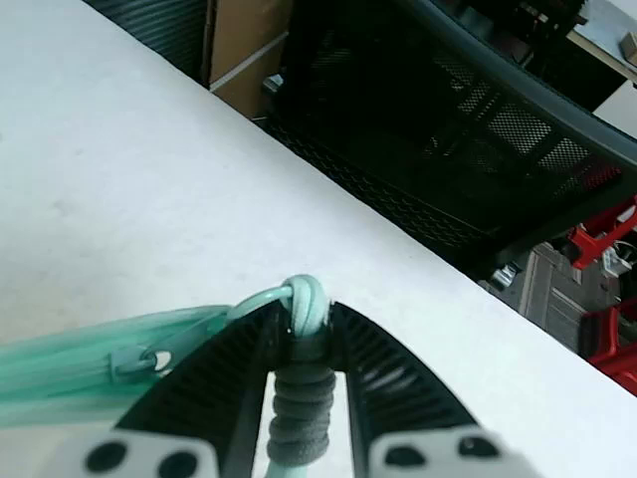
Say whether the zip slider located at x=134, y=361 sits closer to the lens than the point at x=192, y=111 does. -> Yes.
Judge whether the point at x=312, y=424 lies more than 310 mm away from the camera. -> No.
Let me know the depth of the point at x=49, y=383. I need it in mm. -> 135 mm.
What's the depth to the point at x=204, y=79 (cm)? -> 129.5 cm.
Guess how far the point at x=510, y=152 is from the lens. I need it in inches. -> 19.3 in.
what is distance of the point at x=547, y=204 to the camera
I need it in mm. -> 525 mm.
